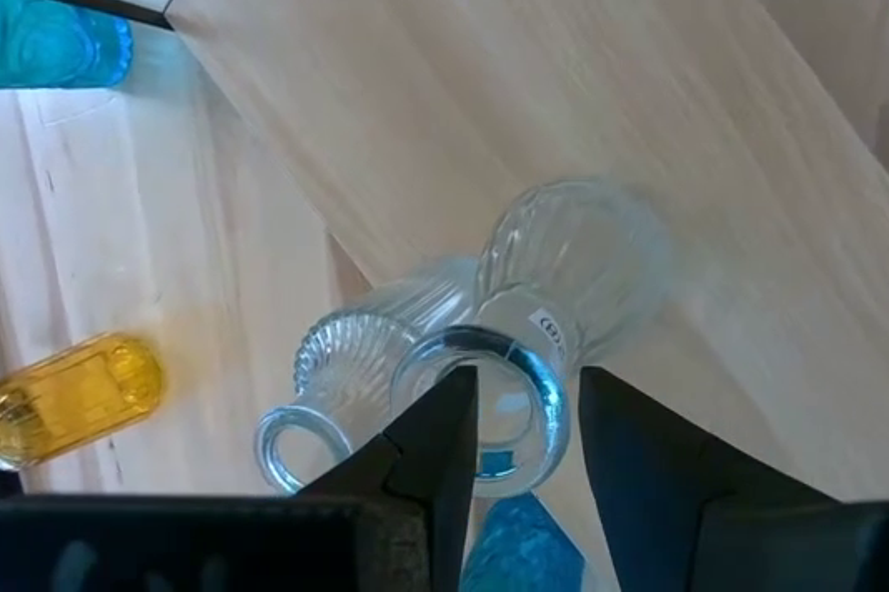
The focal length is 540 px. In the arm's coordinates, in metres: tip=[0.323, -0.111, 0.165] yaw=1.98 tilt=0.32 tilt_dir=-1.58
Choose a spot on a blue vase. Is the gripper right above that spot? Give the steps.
Blue vase: pixel (34, 42)
Spot straight below the gripper: (543, 378)
Offset right in the picture ≈ -0.279 m
Offset up in the picture ≈ 0.108 m
Picture right, in the arm's axes = (cos(yaw), sin(yaw)) = (cos(1.98), sin(1.98)) = (-0.398, 0.917)
Picture up, in the arm's axes = (-sin(yaw), cos(yaw)) = (-0.917, -0.398)
Move = offset right × picture right + offset up × picture up = -0.279 × (-0.398, 0.917) + 0.108 × (-0.917, -0.398) = (0.012, -0.299) m
Target = tip + move = (0.323, -0.111) + (0.012, -0.299) = (0.335, -0.410) m
Distance to move = √(0.012² + (-0.299)²) = 0.299 m
Lined up (within 0.02 m)? 0.299 ≥ 0.02, so no
